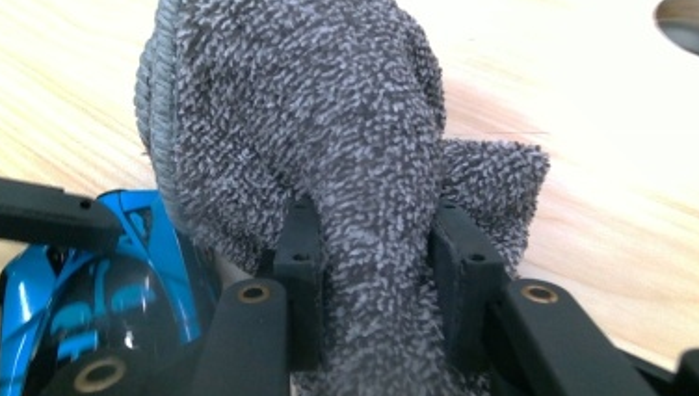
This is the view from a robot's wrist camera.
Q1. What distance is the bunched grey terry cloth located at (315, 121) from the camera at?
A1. approximately 3.4 in

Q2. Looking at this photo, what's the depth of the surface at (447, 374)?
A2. approximately 2.9 in

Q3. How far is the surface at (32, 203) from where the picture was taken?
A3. approximately 4.3 in

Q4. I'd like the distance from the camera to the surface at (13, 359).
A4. approximately 4.6 in

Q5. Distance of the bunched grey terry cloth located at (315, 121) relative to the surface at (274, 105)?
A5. approximately 0.4 in

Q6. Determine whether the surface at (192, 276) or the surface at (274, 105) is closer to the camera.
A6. the surface at (274, 105)

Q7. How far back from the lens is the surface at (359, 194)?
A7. approximately 3.2 in

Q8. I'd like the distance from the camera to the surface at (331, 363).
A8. approximately 2.9 in

